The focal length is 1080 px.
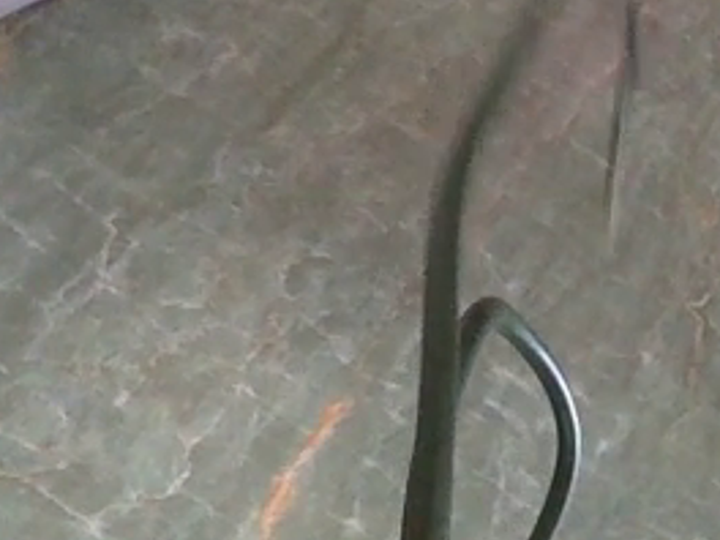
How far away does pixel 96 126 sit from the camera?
0.372 m

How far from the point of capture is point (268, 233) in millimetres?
376

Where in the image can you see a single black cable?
(440,323)

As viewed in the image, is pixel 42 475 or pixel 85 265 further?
pixel 85 265

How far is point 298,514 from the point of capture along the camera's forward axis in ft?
1.104

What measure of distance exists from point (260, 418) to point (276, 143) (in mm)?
105

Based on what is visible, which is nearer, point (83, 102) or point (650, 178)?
point (83, 102)

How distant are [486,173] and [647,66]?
0.365ft

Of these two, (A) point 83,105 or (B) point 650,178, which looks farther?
(B) point 650,178

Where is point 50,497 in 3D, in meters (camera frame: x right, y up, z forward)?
(-0.089, -0.066, 0.316)

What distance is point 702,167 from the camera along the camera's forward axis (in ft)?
1.498

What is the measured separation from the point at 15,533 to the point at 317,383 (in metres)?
0.103

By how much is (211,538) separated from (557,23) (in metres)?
0.271

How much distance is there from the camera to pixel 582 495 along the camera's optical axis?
0.370m

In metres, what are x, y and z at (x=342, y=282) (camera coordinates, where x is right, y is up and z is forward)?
(-0.006, -0.004, 0.376)

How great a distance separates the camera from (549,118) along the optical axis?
0.441 meters

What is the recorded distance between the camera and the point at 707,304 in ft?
1.395

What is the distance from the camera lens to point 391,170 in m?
0.404
